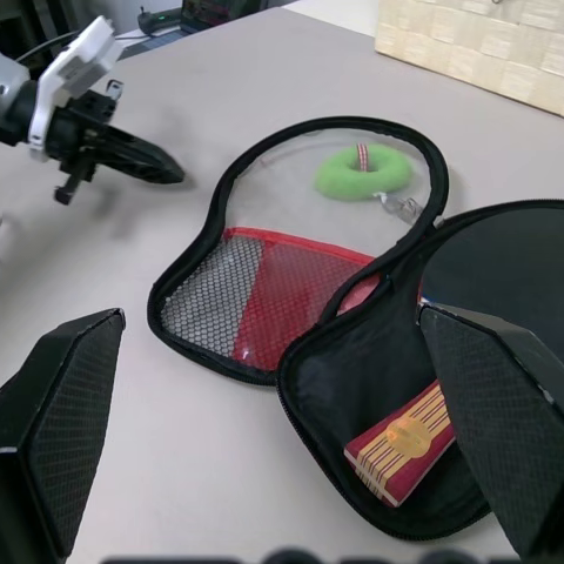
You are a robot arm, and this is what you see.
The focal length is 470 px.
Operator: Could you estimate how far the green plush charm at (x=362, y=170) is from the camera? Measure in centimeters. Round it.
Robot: 37 cm
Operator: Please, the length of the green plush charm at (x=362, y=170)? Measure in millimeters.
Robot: 74 mm
